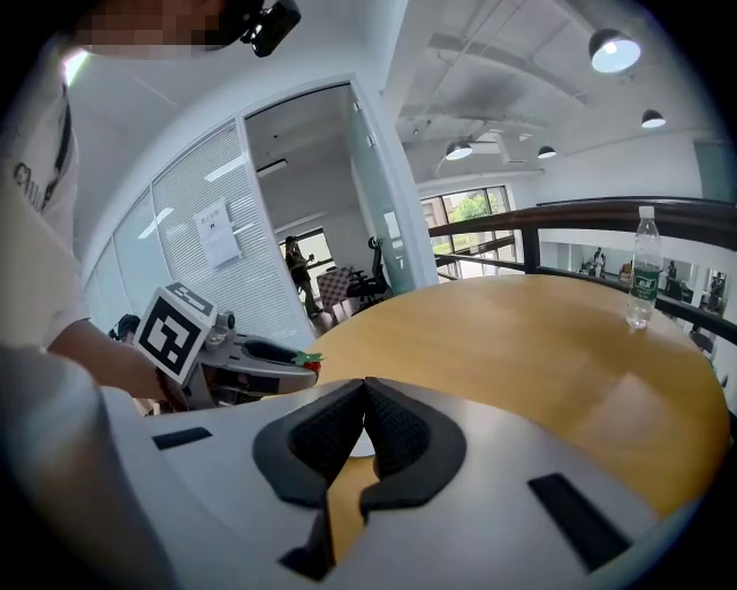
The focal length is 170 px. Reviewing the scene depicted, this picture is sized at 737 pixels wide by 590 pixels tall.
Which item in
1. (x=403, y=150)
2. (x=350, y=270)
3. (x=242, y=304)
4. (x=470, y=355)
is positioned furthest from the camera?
(x=350, y=270)

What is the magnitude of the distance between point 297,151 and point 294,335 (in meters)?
3.495

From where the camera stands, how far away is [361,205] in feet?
12.115

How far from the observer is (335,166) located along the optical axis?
337.8cm

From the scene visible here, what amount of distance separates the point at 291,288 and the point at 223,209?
82.6 cm

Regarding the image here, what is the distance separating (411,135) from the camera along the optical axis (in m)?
3.137

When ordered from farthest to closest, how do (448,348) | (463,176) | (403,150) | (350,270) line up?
(463,176) > (350,270) > (403,150) > (448,348)

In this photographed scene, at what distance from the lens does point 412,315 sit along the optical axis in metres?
0.563

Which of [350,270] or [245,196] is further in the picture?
[350,270]

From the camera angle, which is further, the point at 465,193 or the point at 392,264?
the point at 465,193

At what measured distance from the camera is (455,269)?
13.635ft

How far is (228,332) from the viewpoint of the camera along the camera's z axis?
0.171 m

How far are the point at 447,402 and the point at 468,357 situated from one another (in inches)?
11.74

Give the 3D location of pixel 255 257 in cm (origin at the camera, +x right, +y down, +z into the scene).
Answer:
(-82.9, -25.5, 113.7)

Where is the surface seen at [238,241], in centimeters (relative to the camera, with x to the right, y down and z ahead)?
(-95.6, -37.7, 109.2)

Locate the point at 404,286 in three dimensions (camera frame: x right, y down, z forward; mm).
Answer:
(332, -53, 1549)

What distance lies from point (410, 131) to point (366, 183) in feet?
9.710

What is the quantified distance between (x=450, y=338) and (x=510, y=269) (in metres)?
0.601

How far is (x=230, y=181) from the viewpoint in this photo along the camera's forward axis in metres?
0.983

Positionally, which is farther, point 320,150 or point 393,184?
point 320,150

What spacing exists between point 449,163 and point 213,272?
17.362ft

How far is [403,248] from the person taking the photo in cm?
125.9

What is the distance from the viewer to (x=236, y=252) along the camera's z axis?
1106mm
